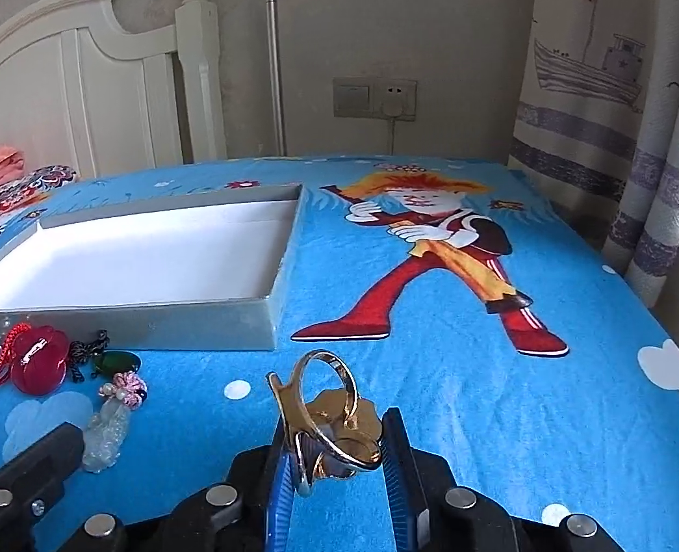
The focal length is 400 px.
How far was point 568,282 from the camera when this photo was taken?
0.254 m

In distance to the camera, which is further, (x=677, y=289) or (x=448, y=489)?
(x=677, y=289)

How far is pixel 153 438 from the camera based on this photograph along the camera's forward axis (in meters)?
0.152

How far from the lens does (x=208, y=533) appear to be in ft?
0.185

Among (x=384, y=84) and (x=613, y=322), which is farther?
(x=384, y=84)

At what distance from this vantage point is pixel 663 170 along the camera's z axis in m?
0.241

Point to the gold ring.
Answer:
[331,424]

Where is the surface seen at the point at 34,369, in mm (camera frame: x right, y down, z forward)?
(-163, 44, 164)

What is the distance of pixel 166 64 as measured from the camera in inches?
31.35

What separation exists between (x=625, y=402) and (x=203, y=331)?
0.218 m

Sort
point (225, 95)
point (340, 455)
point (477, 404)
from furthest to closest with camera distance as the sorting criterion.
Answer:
point (225, 95) > point (477, 404) > point (340, 455)

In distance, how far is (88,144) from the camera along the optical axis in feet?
3.126

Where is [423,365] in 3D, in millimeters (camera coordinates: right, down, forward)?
(41, 43, 188)

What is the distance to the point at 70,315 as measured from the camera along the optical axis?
187mm

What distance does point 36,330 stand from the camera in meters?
0.181

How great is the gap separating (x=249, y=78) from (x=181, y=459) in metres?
0.874

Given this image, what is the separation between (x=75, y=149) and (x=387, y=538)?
1270 millimetres

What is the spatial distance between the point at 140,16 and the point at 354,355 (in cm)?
106.7
